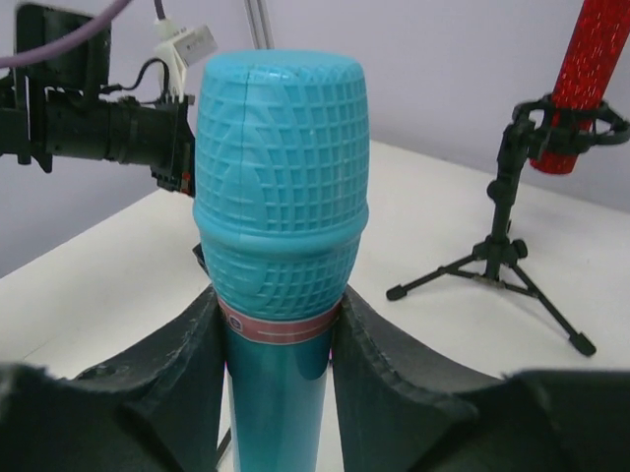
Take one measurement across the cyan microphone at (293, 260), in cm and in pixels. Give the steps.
Physical size ≈ 3.7 cm
Endpoints: (206, 259), (353, 262)
Apparent size = √((353 - 206)² + (262 - 259)²) = 147 px
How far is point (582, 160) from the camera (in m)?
0.549
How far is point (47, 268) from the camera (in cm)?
66.3
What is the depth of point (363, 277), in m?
0.519
